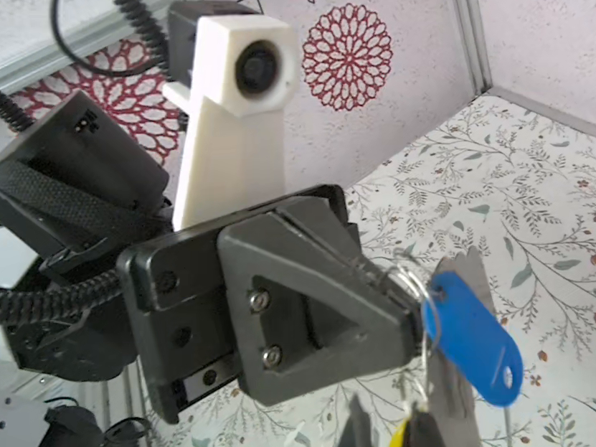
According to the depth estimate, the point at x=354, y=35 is 78 cm from the camera.
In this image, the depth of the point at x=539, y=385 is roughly 46 cm.
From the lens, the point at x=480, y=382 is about 14 cm away.
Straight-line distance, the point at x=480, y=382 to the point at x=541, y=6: 70 cm.
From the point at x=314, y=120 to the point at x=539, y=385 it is 53 cm.
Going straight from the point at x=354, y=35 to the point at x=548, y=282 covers 48 cm.
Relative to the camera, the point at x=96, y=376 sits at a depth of 30 cm.
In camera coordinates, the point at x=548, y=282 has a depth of 53 cm.
